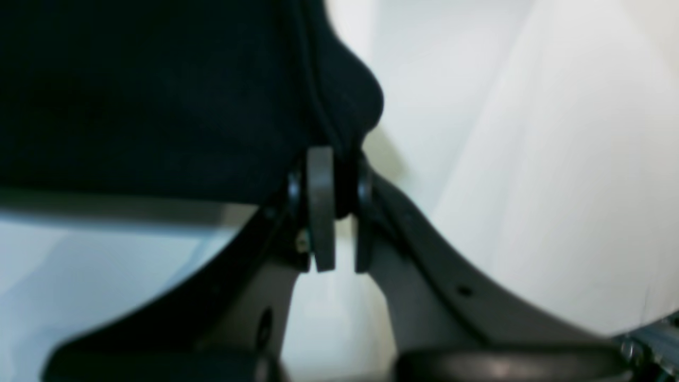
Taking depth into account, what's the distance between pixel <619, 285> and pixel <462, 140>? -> 28.4 cm.
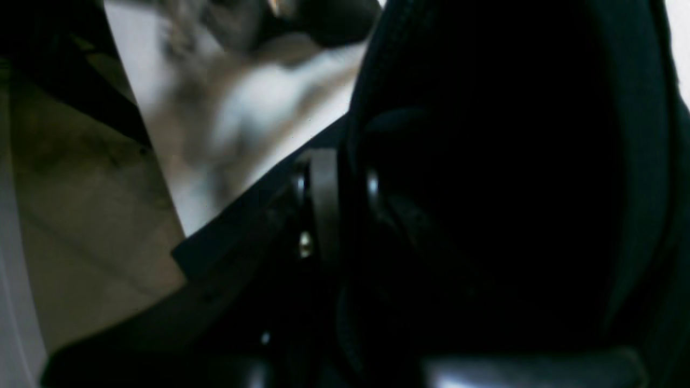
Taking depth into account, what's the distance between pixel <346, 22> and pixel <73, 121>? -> 148.9 cm.
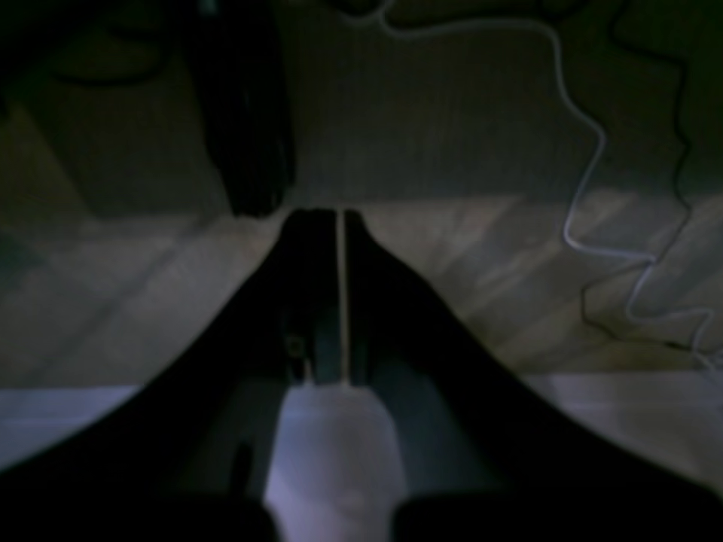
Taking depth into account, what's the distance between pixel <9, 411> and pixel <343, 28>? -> 144.0 cm.
